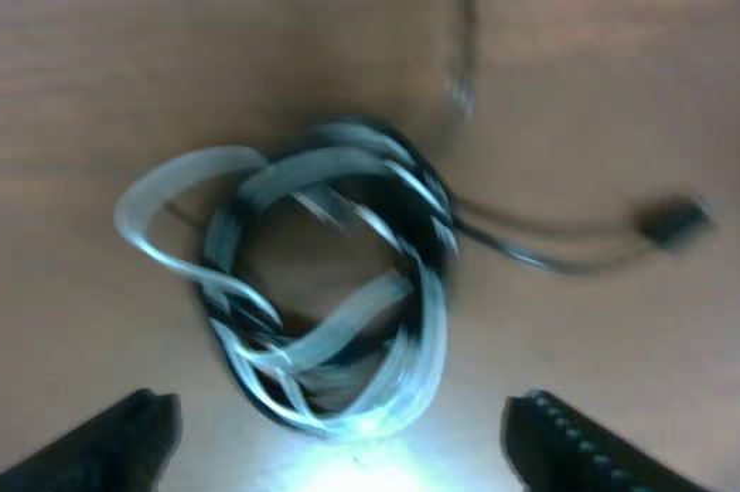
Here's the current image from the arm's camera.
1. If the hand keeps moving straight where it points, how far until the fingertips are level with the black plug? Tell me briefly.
Estimated 0.126 metres.
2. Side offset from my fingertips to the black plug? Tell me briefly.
Something like 0.154 metres right.
